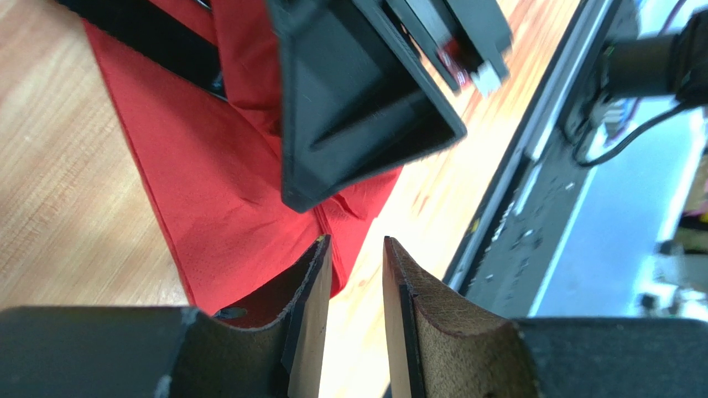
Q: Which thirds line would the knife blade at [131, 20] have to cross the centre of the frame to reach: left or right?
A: Right.
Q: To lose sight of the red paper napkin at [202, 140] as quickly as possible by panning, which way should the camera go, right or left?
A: Right.
